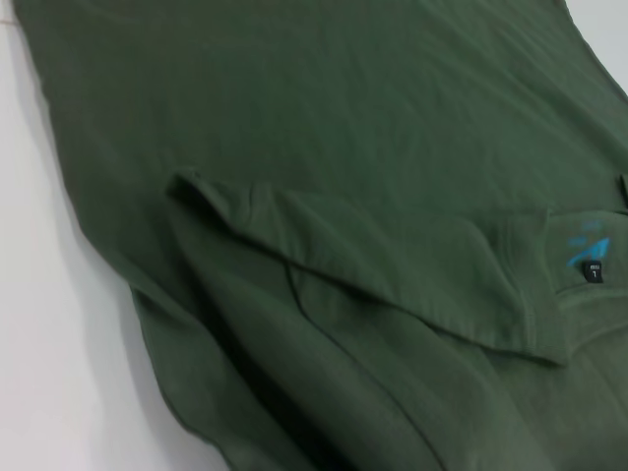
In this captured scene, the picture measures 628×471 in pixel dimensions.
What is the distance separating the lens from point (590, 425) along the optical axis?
0.292 m

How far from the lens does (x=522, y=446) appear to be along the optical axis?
10.42 inches

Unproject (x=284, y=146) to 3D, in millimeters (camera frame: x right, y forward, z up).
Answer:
(-15, 303, 45)

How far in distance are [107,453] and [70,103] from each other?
5.81 inches

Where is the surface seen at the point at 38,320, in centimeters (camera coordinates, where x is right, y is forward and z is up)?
(-9.4, 20.5, -2.9)

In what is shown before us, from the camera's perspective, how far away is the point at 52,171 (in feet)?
0.786

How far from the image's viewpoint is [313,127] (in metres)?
0.321

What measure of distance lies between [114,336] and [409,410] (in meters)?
0.113

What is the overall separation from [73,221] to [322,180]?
121 mm

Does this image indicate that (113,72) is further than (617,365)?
No

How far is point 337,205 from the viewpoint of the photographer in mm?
283

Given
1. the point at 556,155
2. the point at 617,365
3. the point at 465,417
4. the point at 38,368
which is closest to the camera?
the point at 38,368

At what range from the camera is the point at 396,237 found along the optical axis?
305 mm

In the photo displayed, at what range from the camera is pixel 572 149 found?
43.6 cm

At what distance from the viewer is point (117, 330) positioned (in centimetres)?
21.5

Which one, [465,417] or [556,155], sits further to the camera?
[556,155]

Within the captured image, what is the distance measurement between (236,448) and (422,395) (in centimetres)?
7.9
